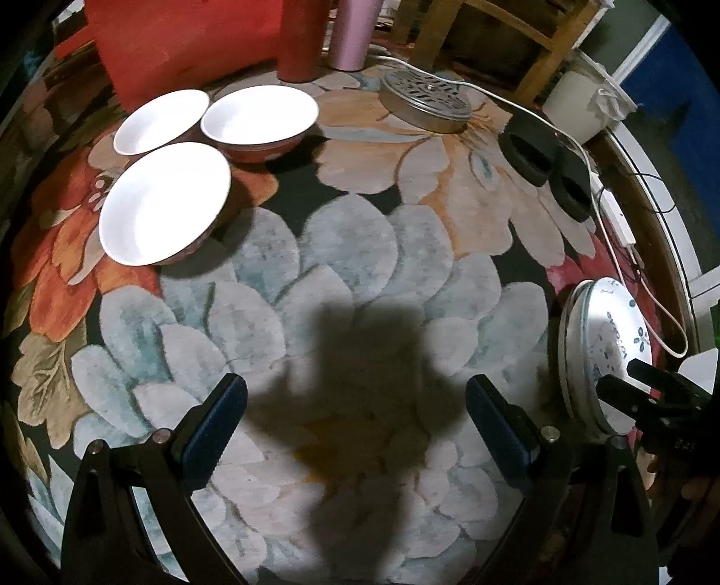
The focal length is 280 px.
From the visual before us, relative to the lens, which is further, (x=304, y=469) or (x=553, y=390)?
(x=553, y=390)

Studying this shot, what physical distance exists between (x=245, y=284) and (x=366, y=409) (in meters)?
0.129

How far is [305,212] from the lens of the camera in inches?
8.99

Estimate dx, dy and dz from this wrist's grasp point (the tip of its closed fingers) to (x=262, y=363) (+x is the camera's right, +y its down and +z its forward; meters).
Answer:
(-0.067, 0.010, 0.052)

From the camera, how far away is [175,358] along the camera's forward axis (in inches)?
6.59

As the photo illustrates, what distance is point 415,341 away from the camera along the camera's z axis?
213 mm

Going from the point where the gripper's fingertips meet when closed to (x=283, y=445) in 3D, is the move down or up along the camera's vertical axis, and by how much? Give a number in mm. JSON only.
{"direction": "down", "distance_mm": 65}

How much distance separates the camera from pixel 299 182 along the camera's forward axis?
0.237 metres

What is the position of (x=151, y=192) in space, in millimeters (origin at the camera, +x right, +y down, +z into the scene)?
(-175, -91, 172)

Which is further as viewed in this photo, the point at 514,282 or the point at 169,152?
the point at 514,282

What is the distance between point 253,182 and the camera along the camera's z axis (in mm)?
227

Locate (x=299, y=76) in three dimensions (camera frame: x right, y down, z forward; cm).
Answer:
(-8.3, -31.2, 28.7)

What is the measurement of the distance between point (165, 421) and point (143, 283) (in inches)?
4.36

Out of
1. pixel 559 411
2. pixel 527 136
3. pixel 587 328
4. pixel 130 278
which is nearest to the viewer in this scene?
pixel 130 278

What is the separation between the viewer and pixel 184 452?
0.060 metres

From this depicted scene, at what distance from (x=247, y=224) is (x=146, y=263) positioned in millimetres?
96

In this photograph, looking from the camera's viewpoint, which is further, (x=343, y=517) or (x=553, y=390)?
(x=553, y=390)

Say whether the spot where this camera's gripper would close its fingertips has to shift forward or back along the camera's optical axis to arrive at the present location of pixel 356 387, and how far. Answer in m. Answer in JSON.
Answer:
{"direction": "forward", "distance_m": 0.061}

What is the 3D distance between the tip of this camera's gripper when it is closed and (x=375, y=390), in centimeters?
7.1

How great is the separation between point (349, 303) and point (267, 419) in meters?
0.105

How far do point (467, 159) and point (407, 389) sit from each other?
0.293 metres

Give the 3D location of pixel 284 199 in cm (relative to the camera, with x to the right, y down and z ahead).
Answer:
(-6.6, -8.9, 22.8)

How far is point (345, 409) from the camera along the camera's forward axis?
18.5cm

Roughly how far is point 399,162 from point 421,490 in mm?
314

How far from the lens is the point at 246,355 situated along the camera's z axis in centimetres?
18.2

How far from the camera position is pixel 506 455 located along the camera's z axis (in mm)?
70

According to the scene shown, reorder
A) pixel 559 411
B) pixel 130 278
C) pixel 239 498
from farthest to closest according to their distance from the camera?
pixel 559 411 → pixel 130 278 → pixel 239 498
